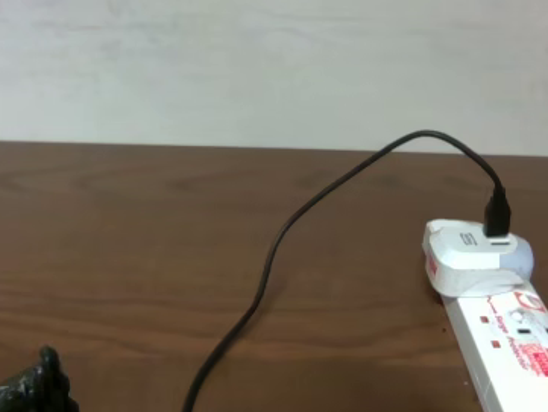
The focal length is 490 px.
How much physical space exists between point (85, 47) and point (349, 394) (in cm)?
48.9

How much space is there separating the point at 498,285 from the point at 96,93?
0.499 meters

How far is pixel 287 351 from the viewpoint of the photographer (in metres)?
0.323

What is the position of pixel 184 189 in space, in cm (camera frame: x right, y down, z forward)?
(-9.3, -1.7, 52.9)

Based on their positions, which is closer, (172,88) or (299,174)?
(299,174)

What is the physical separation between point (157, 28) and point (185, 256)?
28.6 cm

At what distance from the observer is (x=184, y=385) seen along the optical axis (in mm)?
302

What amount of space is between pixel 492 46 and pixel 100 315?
1.617ft

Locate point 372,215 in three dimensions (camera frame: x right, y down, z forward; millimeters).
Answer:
(97, 9, 477)

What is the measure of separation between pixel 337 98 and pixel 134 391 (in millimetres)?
412

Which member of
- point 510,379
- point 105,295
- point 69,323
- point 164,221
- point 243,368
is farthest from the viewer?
point 164,221

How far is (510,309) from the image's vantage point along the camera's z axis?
1.020 ft

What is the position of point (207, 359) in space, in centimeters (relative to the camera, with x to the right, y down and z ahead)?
(-4.3, 9.9, 31.9)

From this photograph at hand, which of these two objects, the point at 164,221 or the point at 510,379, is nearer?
the point at 510,379

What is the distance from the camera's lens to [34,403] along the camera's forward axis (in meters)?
0.086

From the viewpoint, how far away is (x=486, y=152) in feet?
2.000

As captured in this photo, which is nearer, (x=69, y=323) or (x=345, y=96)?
(x=69, y=323)

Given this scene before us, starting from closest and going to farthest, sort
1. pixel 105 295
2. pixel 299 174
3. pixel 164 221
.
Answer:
pixel 105 295
pixel 164 221
pixel 299 174

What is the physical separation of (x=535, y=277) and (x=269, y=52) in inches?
14.55

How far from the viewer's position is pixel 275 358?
12.57 inches

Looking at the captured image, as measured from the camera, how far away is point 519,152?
23.84 inches

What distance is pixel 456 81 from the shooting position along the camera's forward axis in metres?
0.571

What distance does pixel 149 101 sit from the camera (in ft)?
1.995
